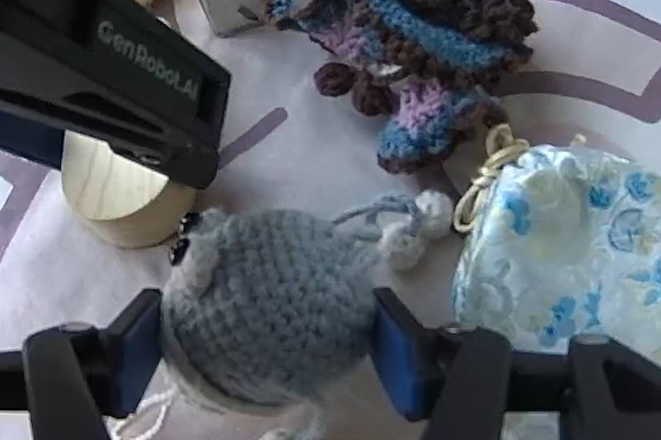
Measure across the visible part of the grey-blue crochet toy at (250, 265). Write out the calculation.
Actual size: about 4.7 cm
Endpoints: (182, 224), (370, 340)
Size in the image = sqrt((370 - 182)^2 + (340 - 224)^2) = 221 px
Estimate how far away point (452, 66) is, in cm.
17.9
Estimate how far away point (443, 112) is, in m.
0.186
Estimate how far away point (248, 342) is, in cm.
11.4
